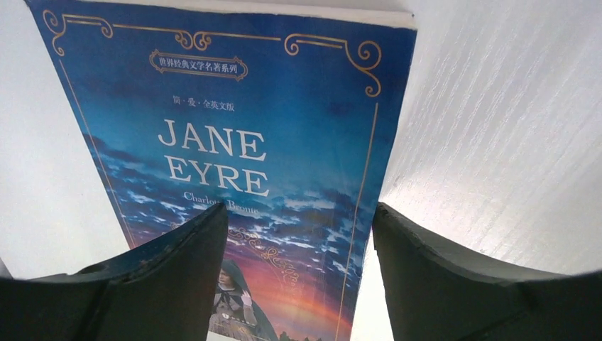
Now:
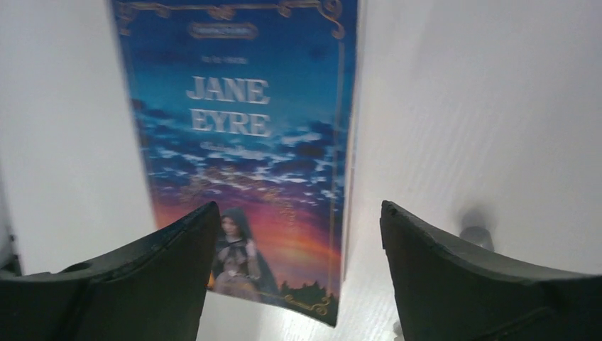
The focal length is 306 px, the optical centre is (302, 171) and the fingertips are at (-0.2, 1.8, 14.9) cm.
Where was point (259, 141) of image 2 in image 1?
[255, 199]
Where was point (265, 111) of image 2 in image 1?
[261, 168]
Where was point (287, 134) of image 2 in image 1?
[292, 197]
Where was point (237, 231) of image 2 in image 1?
[230, 282]
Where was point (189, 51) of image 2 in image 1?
[152, 86]
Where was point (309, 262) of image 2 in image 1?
[314, 322]
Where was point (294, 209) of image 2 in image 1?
[298, 272]
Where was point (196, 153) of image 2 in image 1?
[176, 202]
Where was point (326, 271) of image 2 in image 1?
[333, 333]
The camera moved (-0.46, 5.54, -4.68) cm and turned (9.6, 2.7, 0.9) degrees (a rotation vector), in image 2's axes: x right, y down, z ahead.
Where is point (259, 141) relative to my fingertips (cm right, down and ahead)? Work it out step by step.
Match in image 1: (255, 199)
Lens distortion: small
Without the rotation = (255, 199) rotated by (-9.6, -2.7, -0.9) degrees = (239, 253)
Parallax in y = 253 − 141 = 112 px
Pixels from centre = 253 − 171 = 82 px
Depth = (focal length × move down − pixels from centre × move ahead) / parallax = (306 × 5.54 − 82 × (-4.68)) / 112 = (1695.24 − (-383.76)) / 112 = 2079 / 112 = 18.6 cm
Right of the camera = (x − centre x) × depth / focal length = (259 − 302) × 18.6 / 306 = -2.6 cm
Down from the camera = (y − centre y) × depth / focal length = (141 − 171) × 18.6 / 306 = -1.8 cm
Offset = (right, down, depth) − fingertips = (-2.6, -1.8, 18.6) − (-0.2, 1.8, 14.9) = (-2.4, -3.6, 3.7) cm
Is that point where the fingertips would close? no
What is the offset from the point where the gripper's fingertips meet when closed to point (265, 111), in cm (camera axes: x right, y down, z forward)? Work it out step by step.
Match in image 1: (261, 168)
Lens distortion: small
Without the rotation = (261, 168) rotated by (-9.6, -2.7, -0.9) degrees = (246, 221)
Parallax in y = 221 − 111 = 110 px
Pixels from centre = 221 − 171 = 50 px
Depth = (focal length × move down − pixels from centre × move ahead) / parallax = (306 × 5.54 − 50 × (-4.68)) / 110 = (1695.24 − (-234)) / 110 = 1929.24 / 110 = 17.5 cm
Right of the camera = (x − centre x) × depth / focal length = (265 − 302) × 17.5 / 306 = -2.1 cm
Down from the camera = (y − centre y) × depth / focal length = (111 − 171) × 17.5 / 306 = -3.4 cm
Offset = (right, down, depth) − fingertips = (-2.1, -3.4, 17.5) − (-0.2, 1.8, 14.9) = (-1.9, -5.2, 2.6) cm
Is that point where the fingertips would close? no
